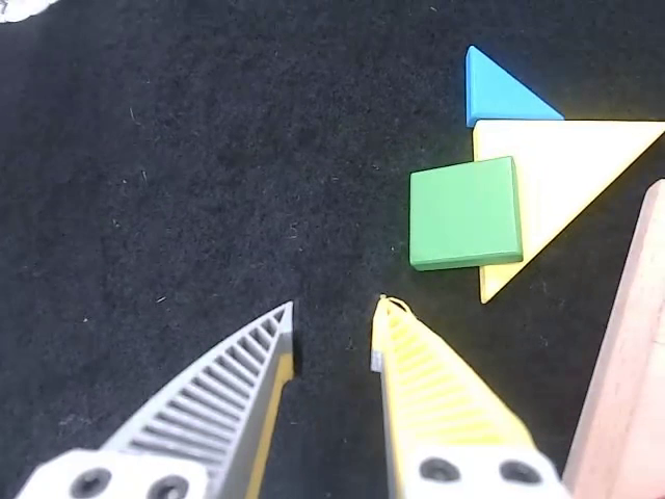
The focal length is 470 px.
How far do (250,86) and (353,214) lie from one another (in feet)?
0.23

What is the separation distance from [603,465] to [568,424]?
0.01 metres

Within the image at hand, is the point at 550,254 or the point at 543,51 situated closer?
the point at 550,254

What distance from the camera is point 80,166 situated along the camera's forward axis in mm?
186

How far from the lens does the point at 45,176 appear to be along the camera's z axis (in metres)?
0.18

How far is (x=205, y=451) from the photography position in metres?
0.08

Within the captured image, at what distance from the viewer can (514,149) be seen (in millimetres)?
168

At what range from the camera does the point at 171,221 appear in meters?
0.17

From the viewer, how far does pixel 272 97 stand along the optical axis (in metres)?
0.19

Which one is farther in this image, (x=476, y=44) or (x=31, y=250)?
(x=476, y=44)

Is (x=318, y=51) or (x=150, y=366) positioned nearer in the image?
(x=150, y=366)

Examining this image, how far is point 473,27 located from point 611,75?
5.7 cm

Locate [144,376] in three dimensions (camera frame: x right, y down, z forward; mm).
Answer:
(-58, 44, 157)

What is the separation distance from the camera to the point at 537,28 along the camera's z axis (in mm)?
197

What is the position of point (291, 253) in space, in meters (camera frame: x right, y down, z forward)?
(-0.011, 0.003, 0.168)

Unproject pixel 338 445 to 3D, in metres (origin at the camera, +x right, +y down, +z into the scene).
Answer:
(0.005, 0.062, 0.146)

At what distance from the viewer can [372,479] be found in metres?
0.14

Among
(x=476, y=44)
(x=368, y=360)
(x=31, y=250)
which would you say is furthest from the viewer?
(x=476, y=44)

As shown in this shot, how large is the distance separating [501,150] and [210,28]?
0.13 meters

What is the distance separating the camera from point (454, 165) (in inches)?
6.30

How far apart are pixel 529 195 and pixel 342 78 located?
87mm

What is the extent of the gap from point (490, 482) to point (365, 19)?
188mm

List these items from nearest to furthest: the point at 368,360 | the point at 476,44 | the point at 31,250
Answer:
the point at 368,360 < the point at 31,250 < the point at 476,44
